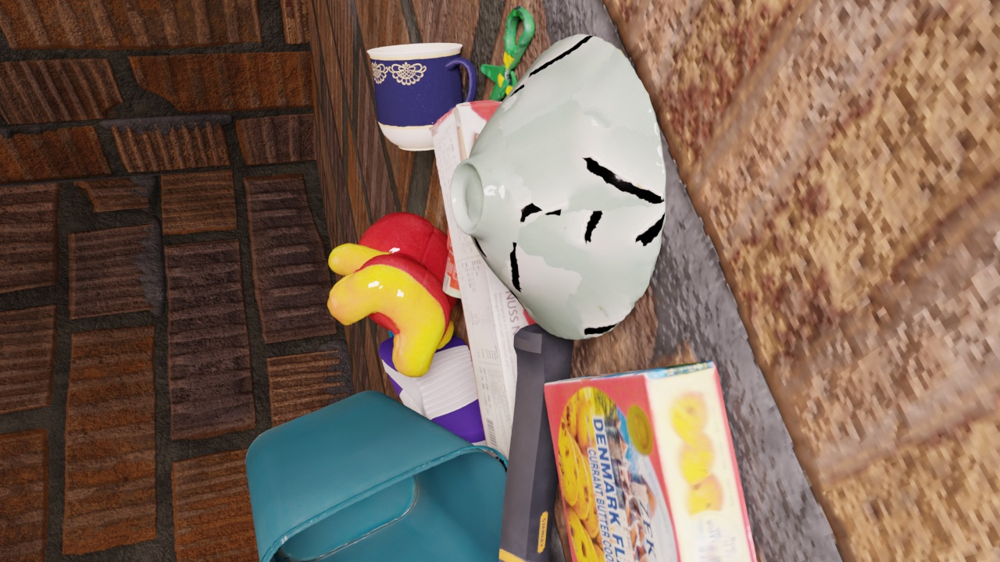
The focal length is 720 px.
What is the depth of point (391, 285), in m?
0.692
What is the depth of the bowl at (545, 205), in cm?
40.2
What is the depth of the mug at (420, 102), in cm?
66.4
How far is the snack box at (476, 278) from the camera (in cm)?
56.0
